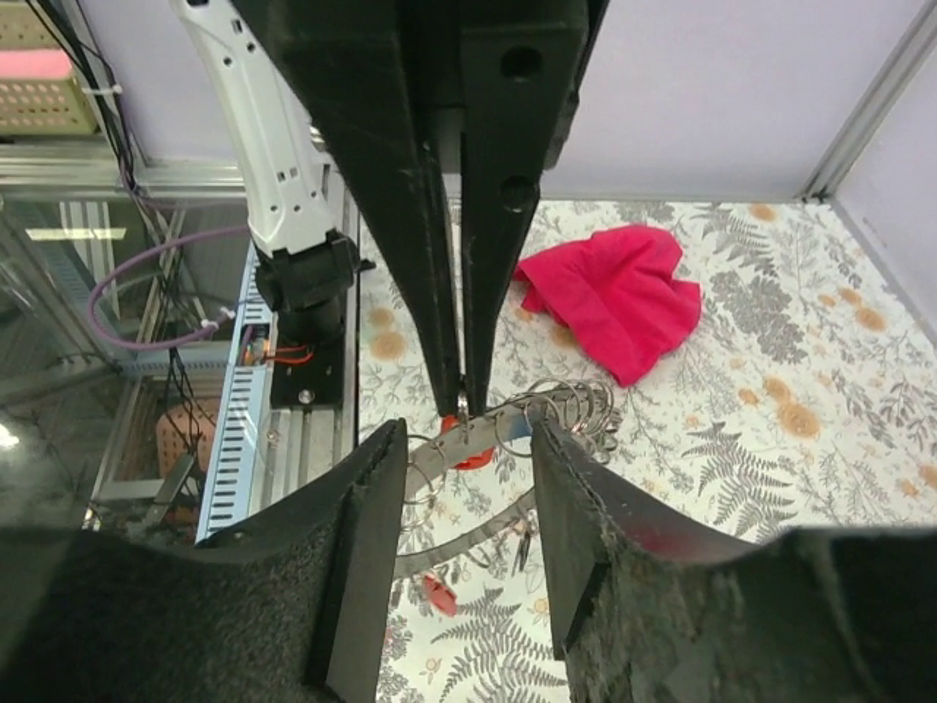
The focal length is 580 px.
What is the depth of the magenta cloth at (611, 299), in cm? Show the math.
Actual span ~ 15.8 cm
Endpoints: (584, 241), (646, 371)
Span in pixels = sqrt((646 - 584)**2 + (371 - 241)**2) = 144 px
Distance from the camera = focal length * actual span / span in pixels = 580 * 15.8 / 144 = 63.6 cm
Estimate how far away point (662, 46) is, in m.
0.71
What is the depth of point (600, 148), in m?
0.83
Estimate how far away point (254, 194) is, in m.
0.45
